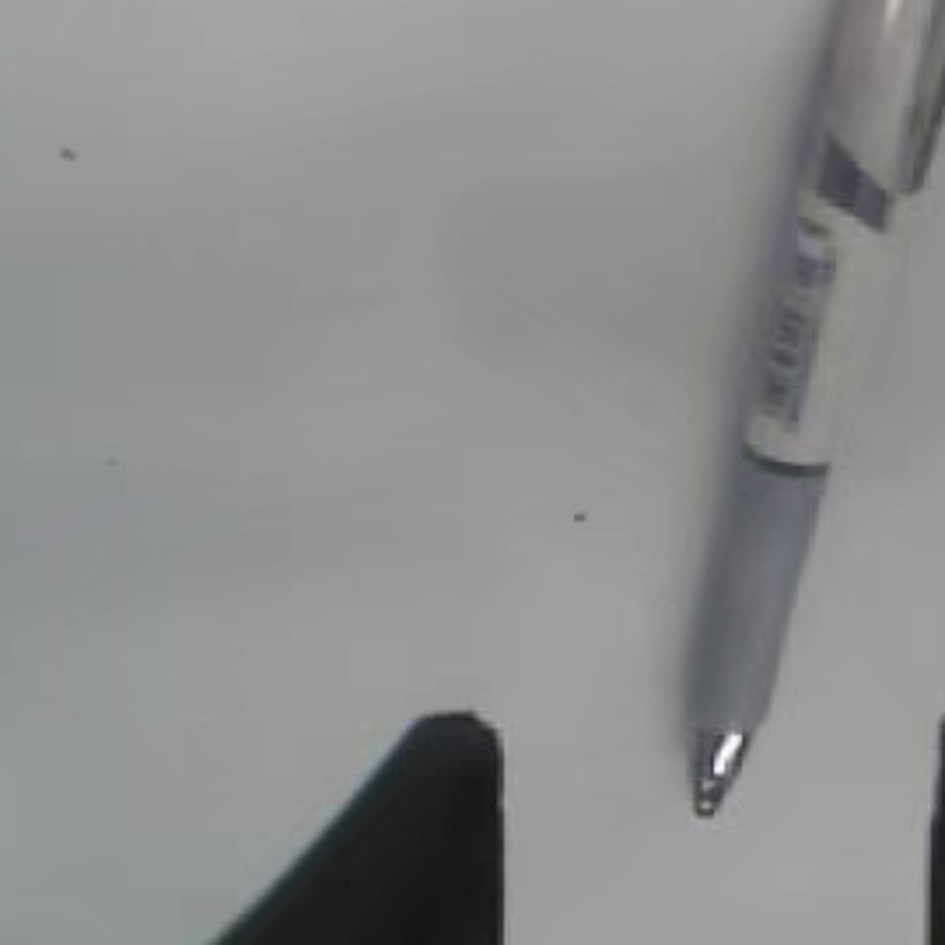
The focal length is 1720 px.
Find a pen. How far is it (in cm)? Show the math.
Position in the image: (845, 285)
Edges: (779, 219), (898, 249)
Apparent size = √((898 − 779)² + (249 − 219)²) = 123 px
Physical size ≈ 1.5 cm
Depth = focal length × physical size / apparent size = 1720 × 1.5 / 123 = 21.0 cm
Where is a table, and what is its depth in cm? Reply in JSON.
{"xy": [22, 127], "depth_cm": 20.0}
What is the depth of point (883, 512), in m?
0.23
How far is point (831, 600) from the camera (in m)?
0.23
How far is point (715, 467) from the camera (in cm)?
22.2
